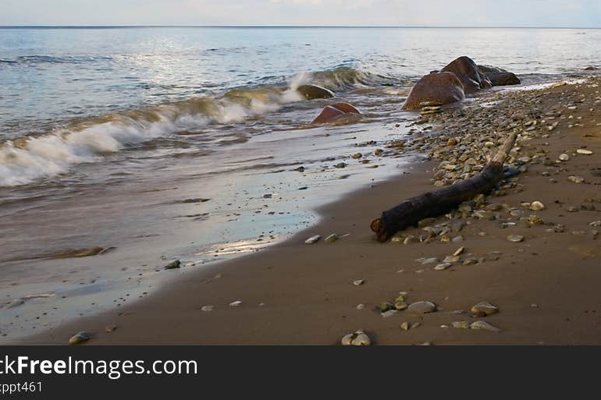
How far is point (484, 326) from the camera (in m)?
3.17
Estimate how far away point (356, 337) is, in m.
3.19
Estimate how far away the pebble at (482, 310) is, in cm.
335.9
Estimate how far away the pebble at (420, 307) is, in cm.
350.2
